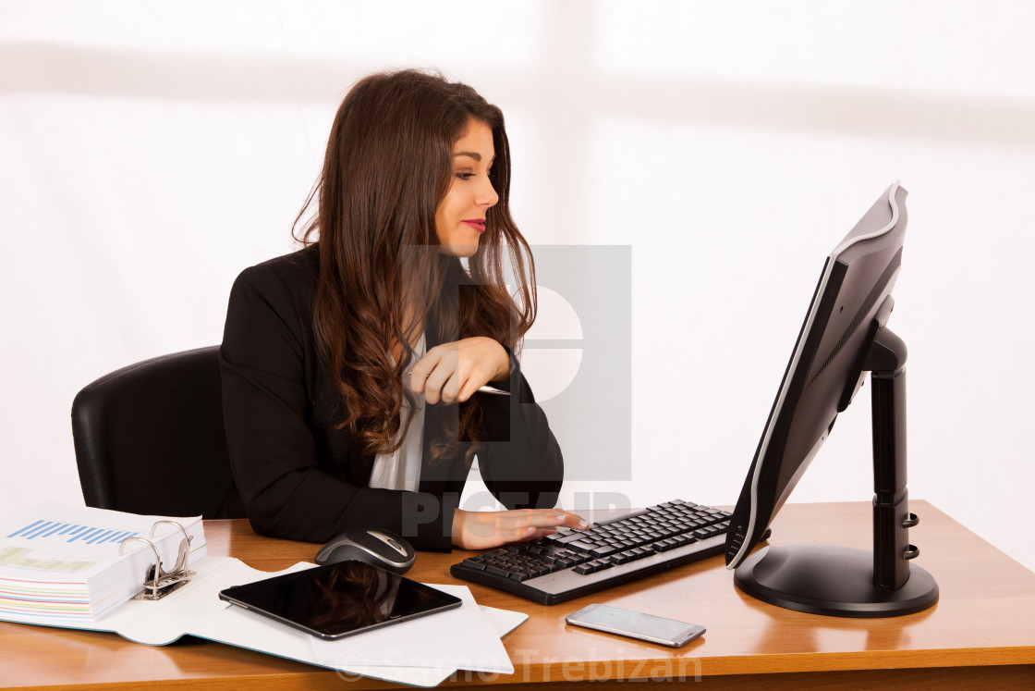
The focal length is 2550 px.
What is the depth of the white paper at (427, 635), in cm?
296.1
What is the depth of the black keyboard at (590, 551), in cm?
325.2
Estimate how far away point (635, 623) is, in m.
3.059
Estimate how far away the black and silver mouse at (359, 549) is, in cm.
323.0
